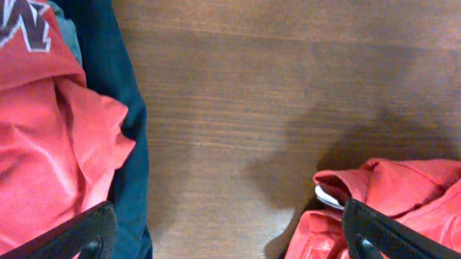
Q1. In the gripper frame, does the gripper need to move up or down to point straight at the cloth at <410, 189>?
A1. down

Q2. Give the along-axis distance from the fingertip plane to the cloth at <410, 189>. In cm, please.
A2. ~7.2 centimeters

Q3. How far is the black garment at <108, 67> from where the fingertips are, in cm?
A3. ~14.0 centimeters

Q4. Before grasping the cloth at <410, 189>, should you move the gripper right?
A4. yes

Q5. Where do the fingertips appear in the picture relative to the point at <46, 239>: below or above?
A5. above

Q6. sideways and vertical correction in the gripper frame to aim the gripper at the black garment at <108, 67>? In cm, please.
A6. 8.9 centimeters left and 3.8 centimeters up

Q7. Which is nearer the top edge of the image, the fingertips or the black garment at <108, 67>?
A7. the black garment at <108, 67>

